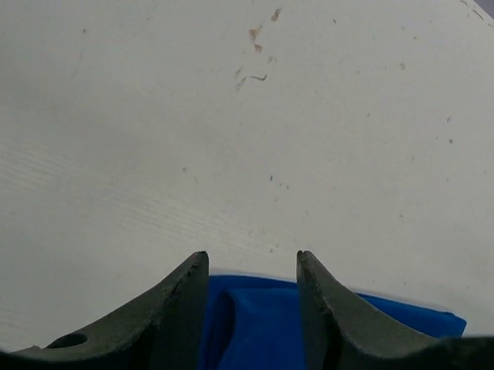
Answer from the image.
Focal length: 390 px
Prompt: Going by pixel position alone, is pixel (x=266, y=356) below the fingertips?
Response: Yes.

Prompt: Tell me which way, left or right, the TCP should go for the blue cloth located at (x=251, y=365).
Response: Left.

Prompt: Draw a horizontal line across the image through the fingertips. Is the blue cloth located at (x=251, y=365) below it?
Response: Yes.

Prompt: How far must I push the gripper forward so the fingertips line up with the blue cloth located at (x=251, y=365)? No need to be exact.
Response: 2 centimeters.

